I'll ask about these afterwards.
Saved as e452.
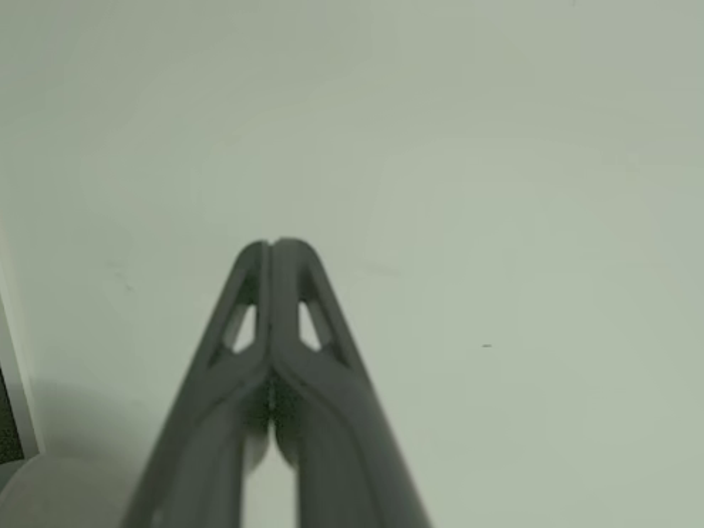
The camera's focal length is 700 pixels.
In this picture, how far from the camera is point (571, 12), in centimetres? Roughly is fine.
46

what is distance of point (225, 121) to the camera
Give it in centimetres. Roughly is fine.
52

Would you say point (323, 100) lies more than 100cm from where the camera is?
No

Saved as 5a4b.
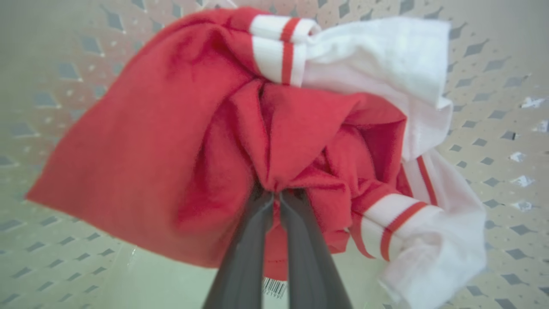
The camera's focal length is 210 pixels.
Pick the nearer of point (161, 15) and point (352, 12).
point (161, 15)

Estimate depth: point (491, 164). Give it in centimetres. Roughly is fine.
18

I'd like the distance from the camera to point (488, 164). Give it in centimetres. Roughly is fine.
18

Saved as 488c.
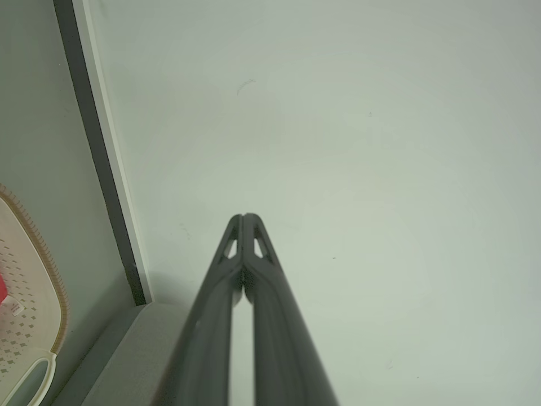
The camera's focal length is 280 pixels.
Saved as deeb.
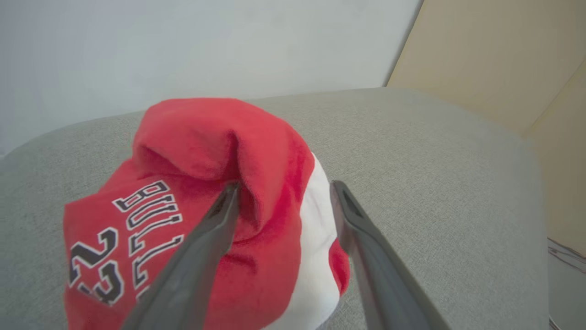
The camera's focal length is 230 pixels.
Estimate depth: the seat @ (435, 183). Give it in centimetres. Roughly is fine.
29

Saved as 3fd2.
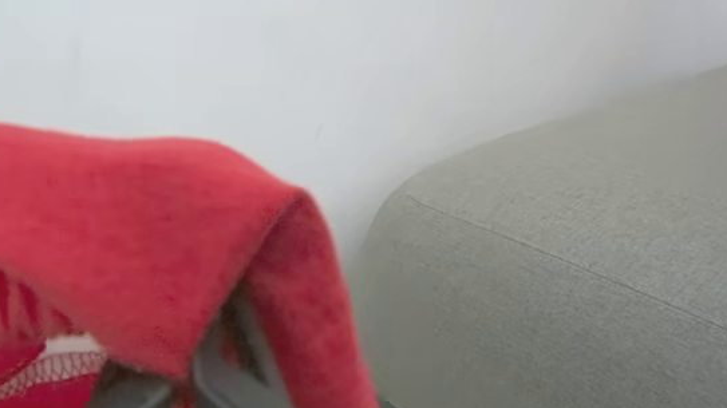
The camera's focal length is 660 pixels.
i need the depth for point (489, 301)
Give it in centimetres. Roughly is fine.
58

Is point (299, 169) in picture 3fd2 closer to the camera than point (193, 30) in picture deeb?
No

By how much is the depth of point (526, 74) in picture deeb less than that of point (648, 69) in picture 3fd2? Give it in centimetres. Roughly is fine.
64

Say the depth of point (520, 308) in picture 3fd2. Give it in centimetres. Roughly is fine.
57

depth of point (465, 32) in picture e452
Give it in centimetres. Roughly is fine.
47

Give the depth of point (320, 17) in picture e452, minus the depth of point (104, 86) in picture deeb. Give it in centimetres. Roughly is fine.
11

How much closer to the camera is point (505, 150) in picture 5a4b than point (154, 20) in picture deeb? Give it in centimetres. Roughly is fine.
18

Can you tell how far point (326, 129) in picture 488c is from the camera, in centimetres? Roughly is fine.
45

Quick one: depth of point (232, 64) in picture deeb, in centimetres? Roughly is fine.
49

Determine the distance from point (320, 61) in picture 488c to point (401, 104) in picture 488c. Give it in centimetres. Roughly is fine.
13

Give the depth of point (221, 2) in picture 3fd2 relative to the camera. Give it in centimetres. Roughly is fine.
58

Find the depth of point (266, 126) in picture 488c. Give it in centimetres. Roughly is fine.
46

